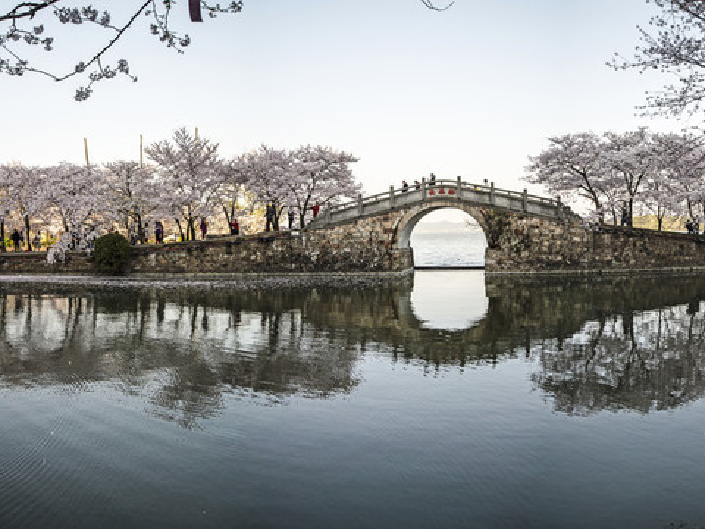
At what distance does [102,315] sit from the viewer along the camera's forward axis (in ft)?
58.4

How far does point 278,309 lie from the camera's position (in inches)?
794

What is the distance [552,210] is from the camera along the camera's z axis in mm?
38256

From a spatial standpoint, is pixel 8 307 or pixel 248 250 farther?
pixel 248 250

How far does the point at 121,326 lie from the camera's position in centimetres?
1552

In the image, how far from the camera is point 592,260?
126 feet

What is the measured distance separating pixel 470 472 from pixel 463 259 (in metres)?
67.1

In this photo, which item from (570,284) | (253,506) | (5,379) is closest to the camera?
(253,506)

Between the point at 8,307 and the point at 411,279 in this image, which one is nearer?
the point at 8,307

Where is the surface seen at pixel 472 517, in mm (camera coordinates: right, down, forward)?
(944, 2065, 5604)

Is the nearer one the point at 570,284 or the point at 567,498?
the point at 567,498

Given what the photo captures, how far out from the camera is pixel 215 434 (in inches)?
287

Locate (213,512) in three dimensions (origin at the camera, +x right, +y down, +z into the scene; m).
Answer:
(-1.16, 2.06, 5.37)

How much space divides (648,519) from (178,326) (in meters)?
12.0

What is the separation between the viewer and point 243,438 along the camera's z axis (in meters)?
7.18

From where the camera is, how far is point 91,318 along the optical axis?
17.1 m

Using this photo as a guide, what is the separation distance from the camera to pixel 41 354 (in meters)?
11.7

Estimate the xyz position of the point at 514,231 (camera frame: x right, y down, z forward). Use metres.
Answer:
(8.58, -1.79, 37.76)

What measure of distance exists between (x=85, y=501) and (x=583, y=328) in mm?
13526

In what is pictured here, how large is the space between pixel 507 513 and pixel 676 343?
10.2m

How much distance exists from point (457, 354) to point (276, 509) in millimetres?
7770

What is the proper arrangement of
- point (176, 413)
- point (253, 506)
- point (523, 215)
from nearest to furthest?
point (253, 506) < point (176, 413) < point (523, 215)

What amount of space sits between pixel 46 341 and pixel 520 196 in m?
29.4
